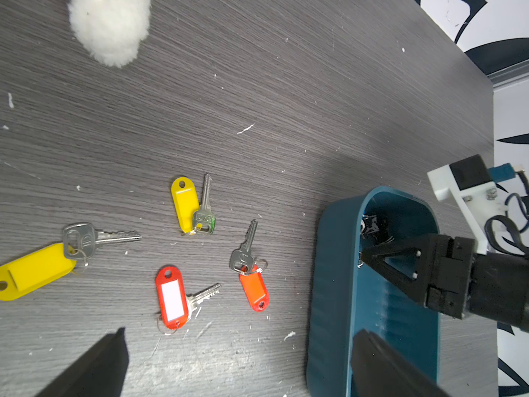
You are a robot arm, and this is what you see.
If pixel size alone were used to judge real size, would that method underestimate or overestimate the red-tagged key at (x=252, y=282) relative to the yellow-tagged key at (x=21, y=276)?
Answer:
underestimate
For a person standing opposite the camera and facing it, which side of the red-tagged key at (x=252, y=282) is the yellow-tagged key at (x=21, y=276) on from their point of view, left or right?
Answer:
right
Split the photo with one vertical cut so the red-tagged key at (x=252, y=282) and the yellow-tagged key at (x=21, y=276) land in different parts: is the yellow-tagged key at (x=21, y=276) in the right or left part?
Answer:
left
Suppose a depth sensor read the yellow-tagged key at (x=21, y=276) as exactly as far away as the red-tagged key at (x=252, y=282), and the reading for the red-tagged key at (x=252, y=282) was accurate. Was the reading for the yellow-tagged key at (x=21, y=276) too low or too high?
Answer:
too high
